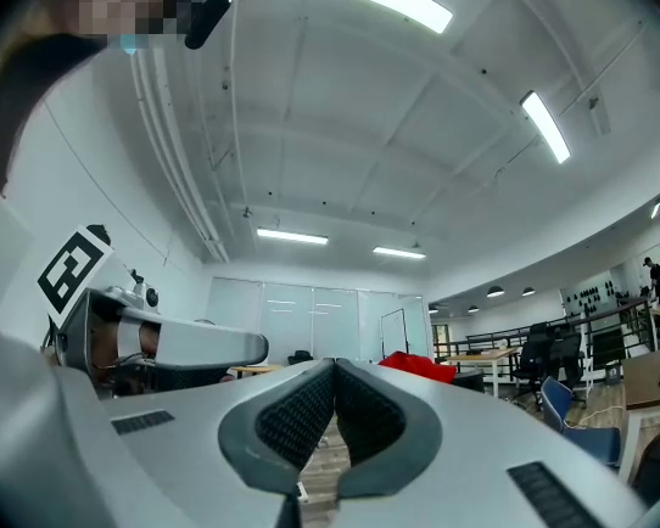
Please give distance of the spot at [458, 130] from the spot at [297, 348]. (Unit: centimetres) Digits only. 483
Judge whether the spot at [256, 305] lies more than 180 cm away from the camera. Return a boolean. True
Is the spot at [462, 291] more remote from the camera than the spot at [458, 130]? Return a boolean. True
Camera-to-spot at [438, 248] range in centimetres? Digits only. 472
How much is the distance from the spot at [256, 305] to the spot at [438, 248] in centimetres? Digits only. 494
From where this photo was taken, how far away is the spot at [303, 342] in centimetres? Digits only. 369
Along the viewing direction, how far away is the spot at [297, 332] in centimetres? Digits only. 373
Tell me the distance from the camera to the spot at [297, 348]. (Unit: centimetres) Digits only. 360
